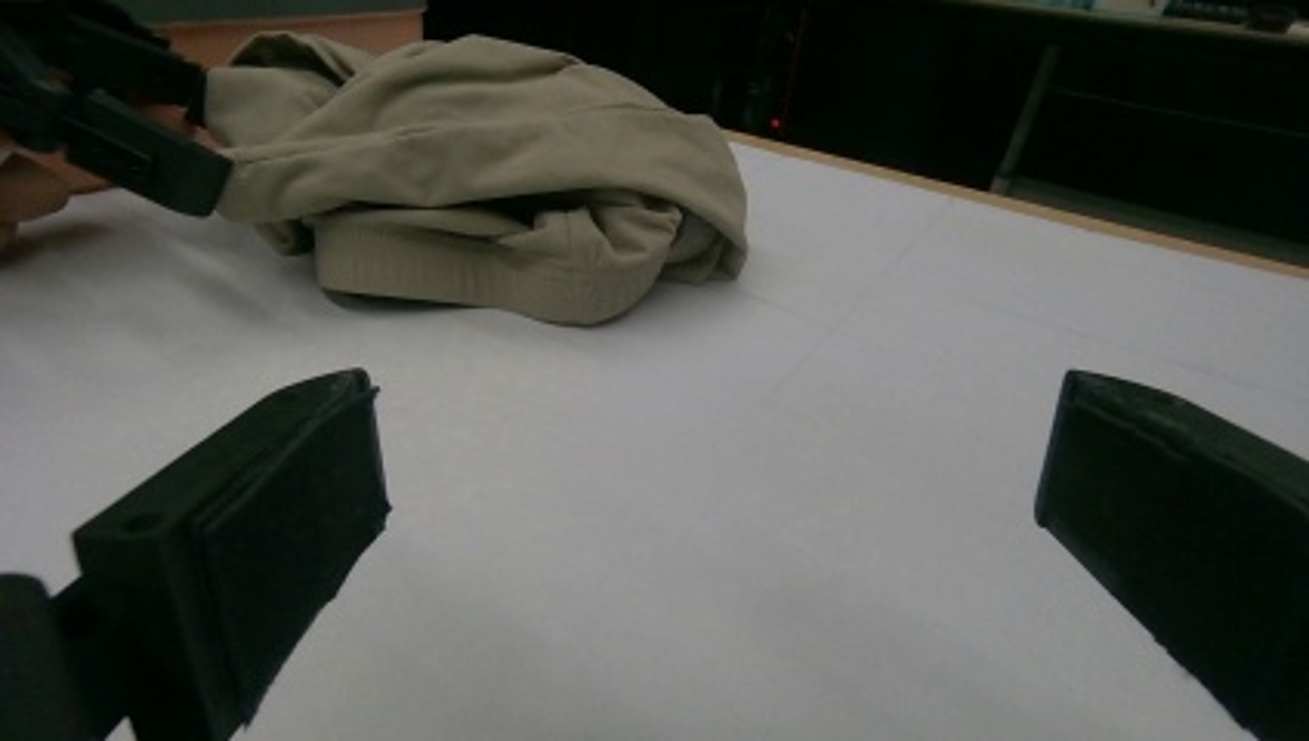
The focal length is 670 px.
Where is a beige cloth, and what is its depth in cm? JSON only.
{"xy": [483, 177], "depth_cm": 24.1}
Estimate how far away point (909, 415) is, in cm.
22.7
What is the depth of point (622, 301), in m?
0.258
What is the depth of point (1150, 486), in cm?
7.6
